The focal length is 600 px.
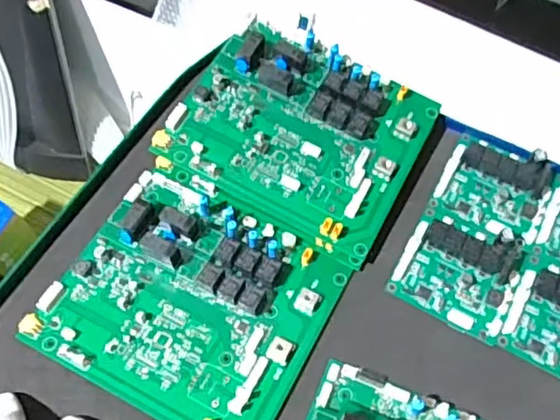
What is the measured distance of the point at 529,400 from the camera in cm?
44.2

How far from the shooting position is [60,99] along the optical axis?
133.7 centimetres

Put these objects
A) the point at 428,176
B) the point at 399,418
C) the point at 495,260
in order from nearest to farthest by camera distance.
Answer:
the point at 399,418 → the point at 495,260 → the point at 428,176

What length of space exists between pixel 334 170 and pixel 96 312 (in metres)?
0.223

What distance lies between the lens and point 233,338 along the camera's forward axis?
462 millimetres

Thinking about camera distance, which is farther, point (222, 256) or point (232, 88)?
point (232, 88)

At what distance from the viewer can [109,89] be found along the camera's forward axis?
143.0 cm

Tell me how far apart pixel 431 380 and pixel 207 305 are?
18.1 centimetres

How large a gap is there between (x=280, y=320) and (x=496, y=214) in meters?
0.210

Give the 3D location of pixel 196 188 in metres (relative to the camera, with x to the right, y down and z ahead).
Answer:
(-0.073, -0.019, 0.528)

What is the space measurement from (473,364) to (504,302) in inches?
2.25

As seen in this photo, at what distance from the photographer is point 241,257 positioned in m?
0.484

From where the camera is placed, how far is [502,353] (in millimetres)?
457

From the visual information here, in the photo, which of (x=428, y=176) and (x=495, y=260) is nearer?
(x=495, y=260)

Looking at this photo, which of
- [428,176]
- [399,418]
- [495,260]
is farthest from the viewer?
[428,176]

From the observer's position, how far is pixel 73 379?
44.6 cm

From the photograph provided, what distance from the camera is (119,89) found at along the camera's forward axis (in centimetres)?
139.8

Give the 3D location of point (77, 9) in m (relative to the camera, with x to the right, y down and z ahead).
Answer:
(-0.412, -0.407, 1.242)

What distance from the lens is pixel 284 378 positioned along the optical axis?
1.465ft

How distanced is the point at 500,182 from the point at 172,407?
1.096ft

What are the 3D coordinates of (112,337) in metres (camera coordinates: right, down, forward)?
(-0.127, 0.096, 0.460)

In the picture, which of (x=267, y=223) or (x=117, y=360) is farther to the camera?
(x=267, y=223)

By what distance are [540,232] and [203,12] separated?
795 millimetres
